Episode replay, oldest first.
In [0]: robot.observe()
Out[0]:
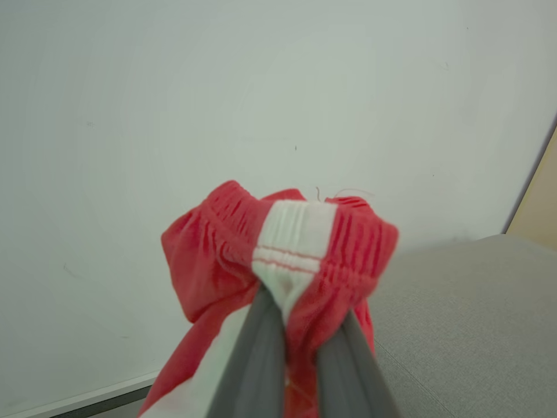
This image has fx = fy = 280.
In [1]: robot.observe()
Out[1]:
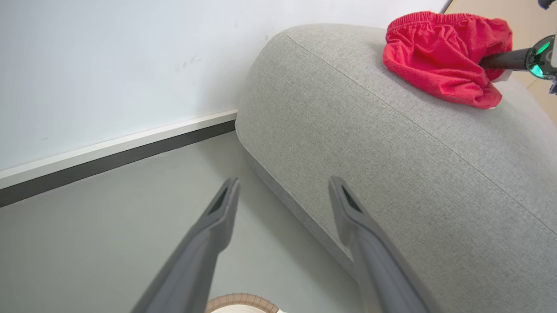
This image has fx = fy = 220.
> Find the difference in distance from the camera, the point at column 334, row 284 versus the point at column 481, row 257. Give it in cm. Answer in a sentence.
The gap is 19.8 centimetres.
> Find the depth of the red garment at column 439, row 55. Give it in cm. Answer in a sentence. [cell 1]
It's 27.6 centimetres away.
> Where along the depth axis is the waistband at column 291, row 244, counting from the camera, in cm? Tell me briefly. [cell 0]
Depth: 7.5 centimetres.
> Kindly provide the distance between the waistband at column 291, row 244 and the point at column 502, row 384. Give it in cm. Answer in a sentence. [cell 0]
My estimate is 54.2 centimetres.
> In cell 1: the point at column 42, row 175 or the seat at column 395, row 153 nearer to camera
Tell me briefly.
the seat at column 395, row 153
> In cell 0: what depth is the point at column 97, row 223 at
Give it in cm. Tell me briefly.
Approximately 47.3 centimetres.
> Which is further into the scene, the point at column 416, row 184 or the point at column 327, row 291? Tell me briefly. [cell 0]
The point at column 416, row 184, I'd say.
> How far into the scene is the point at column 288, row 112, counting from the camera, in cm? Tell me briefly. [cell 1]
Close to 34.4 centimetres.
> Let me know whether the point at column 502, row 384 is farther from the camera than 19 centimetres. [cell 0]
yes
